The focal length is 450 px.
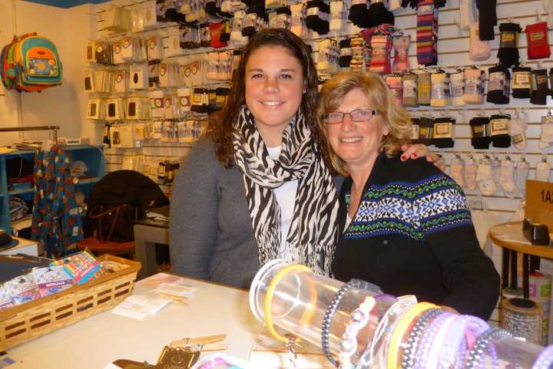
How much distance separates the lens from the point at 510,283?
327 cm

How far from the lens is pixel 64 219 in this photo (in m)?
4.58

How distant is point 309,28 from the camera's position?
400 centimetres

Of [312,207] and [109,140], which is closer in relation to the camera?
[312,207]

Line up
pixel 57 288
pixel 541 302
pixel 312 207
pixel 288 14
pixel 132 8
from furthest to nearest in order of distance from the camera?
pixel 132 8
pixel 288 14
pixel 541 302
pixel 312 207
pixel 57 288

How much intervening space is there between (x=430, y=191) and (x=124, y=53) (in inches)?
188

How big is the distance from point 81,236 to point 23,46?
215 centimetres

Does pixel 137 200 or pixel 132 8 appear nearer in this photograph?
pixel 137 200

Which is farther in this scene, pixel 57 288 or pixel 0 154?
pixel 0 154

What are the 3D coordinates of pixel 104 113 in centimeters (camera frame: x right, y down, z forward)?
(-220, -90, 570)

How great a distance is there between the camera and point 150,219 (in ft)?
12.6

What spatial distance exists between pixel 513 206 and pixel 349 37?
1924 millimetres

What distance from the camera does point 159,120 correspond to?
17.1 feet

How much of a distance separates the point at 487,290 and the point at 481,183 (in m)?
2.54

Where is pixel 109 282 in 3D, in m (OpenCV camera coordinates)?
(-0.48, 0.28, 1.29)

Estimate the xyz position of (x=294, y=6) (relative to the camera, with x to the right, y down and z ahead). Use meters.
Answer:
(0.16, -1.59, 3.99)

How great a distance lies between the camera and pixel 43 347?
3.62 feet

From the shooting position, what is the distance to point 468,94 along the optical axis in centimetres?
335

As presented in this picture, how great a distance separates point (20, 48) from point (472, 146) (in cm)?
465

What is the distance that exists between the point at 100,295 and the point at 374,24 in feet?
10.5

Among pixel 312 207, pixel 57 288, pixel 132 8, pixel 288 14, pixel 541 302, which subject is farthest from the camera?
pixel 132 8

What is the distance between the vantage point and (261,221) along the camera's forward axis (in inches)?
67.2

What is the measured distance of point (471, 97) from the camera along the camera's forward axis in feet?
10.9
